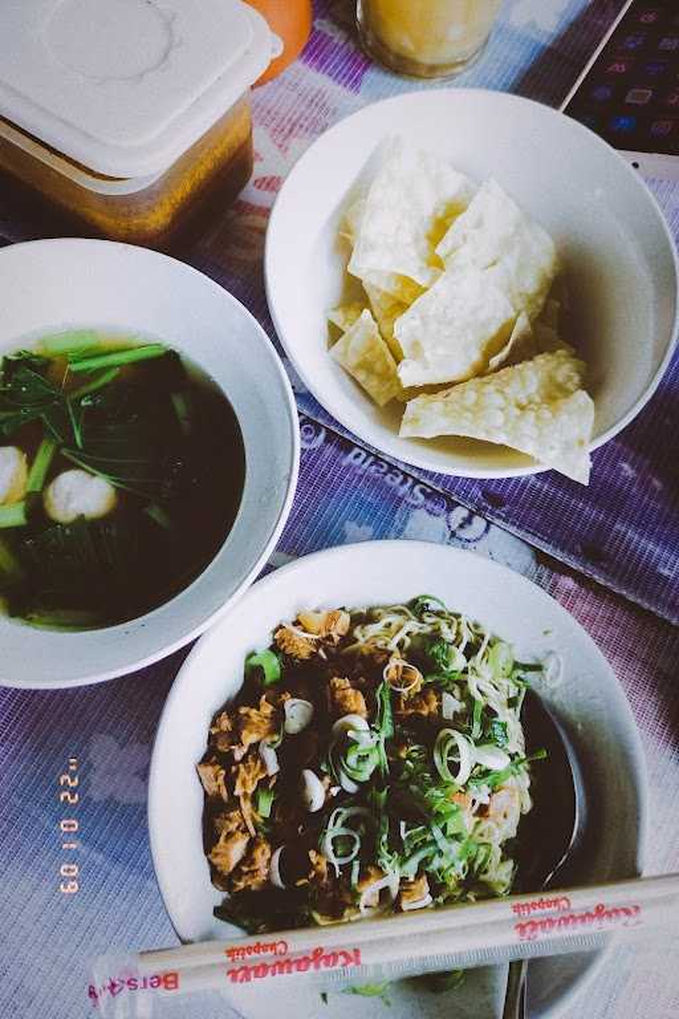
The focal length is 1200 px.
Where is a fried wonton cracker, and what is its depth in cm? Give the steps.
Location: (517, 411)
Endpoints: (406, 407), (593, 415)
Apparent span = √((593 − 406)² + (415 − 407)²) = 187 px
Physical span ≈ 7.0 cm
Distance = focal length × physical span / apparent span = 1200 × 7.0 / 187 = 44.9 cm
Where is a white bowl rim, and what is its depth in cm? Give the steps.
Location: (462, 555)
Endpoints: (179, 670), (645, 774)
Apparent span = √((645 − 179)² + (774 − 670)²) = 477 px
Physical span ≈ 17.3 cm
Distance = focal length × physical span / apparent span = 1200 × 17.3 / 477 = 43.5 cm
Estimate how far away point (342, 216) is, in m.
0.492
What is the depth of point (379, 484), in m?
0.502
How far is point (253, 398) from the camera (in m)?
0.464
